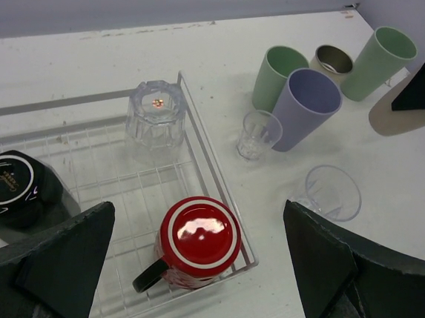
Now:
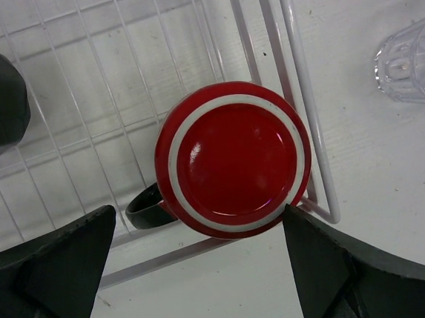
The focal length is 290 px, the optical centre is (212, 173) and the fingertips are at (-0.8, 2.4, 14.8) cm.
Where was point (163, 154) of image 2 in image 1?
[165, 228]
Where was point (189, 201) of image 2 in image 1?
[178, 252]
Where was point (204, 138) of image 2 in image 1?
[184, 221]
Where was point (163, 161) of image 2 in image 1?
[165, 232]
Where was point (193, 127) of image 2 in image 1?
[179, 215]
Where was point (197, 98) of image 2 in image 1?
[180, 202]
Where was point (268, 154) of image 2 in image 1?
[218, 229]
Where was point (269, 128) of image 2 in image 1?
[217, 216]
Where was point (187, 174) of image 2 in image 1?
[177, 239]
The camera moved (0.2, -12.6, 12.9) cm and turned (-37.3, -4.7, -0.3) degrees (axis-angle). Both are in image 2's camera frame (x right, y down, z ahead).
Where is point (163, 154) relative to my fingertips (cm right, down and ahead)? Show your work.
Match in image 1: (165, 228)
Lens distortion: small
With the camera's turn undone = (165, 228) rotated by (37.3, 4.7, 0.3) degrees = (187, 28)
Disparity in y = 28 - 154 = -126 px
Pixels from centre = 28 - 173 = -145 px
Depth = (focal length * move down - pixels from centre * move ahead) / disparity = (290 * (-12.6) - (-145) * 12.9) / (-126) = (-3654 - (-1870.5)) / (-126) = -1783.5 / (-126) = 14.2 cm
Right of the camera = (x - centre x) * depth / focal length = (163 - 212) * 14.2 / 290 = -2.4 cm
Down from the camera = (y - centre y) * depth / focal length = (154 - 173) * 14.2 / 290 = -0.9 cm
Offset = (right, down, depth) - fingertips = (-2.4, -0.9, 14.2) - (-0.8, 2.4, 14.8) = (-1.6, -3.3, -0.6) cm
Between the fingers? no
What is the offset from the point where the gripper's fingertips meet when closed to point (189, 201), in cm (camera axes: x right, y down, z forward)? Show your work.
Match in image 1: (178, 252)
Lens distortion: small
With the camera's turn undone = (178, 252) rotated by (37.3, 4.7, 0.3) degrees = (202, 55)
Disparity in y = 55 - 201 = -146 px
Pixels from centre = 55 - 173 = -118 px
Depth = (focal length * move down - pixels from centre * move ahead) / disparity = (290 * (-12.6) - (-118) * 12.9) / (-146) = (-3654 - (-1522.2)) / (-146) = -2131.8 / (-146) = 14.6 cm
Right of the camera = (x - centre x) * depth / focal length = (189 - 212) * 14.6 / 290 = -1.2 cm
Down from the camera = (y - centre y) * depth / focal length = (201 - 173) * 14.6 / 290 = 1.4 cm
Offset = (right, down, depth) - fingertips = (-1.2, 1.4, 14.6) - (-0.8, 2.4, 14.8) = (-0.4, -1.0, -0.2) cm
Between the fingers? maybe
